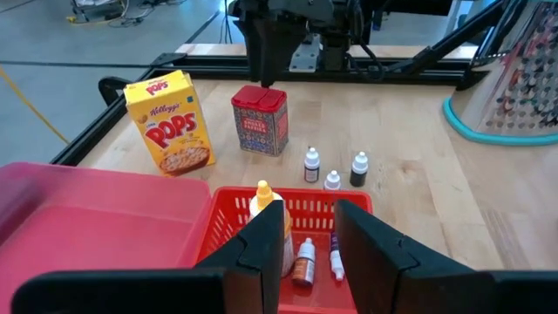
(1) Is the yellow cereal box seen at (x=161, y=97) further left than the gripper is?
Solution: Yes.
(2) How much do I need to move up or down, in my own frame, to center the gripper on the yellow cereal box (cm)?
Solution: About 1.6 cm up.
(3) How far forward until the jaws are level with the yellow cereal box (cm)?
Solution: That'd be 20.9 cm.
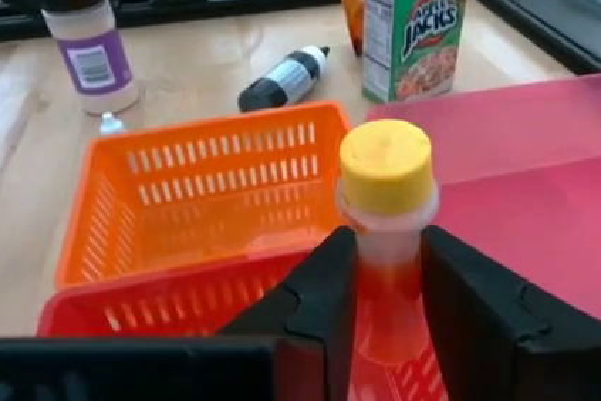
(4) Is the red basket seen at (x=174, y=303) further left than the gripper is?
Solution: Yes.
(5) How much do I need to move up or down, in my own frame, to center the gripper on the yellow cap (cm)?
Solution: About 2.7 cm up.
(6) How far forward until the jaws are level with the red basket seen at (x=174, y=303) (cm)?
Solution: That'd be 7.3 cm.
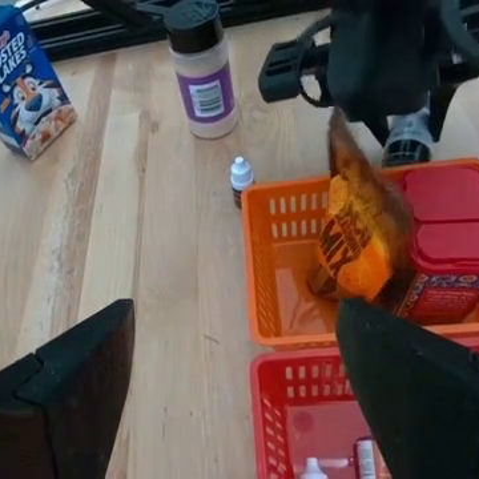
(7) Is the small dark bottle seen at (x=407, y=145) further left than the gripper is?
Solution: No.
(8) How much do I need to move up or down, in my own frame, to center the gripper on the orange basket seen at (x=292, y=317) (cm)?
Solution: About 9.5 cm down.
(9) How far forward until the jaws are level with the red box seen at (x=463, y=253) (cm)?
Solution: That'd be 9.6 cm.
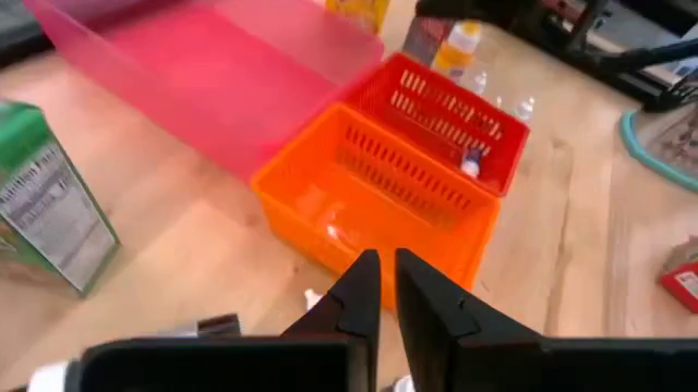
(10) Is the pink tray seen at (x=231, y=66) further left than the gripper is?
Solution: Yes.
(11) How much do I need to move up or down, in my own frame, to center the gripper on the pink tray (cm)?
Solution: About 6.1 cm up.
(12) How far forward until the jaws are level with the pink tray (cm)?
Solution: That'd be 28.8 cm.
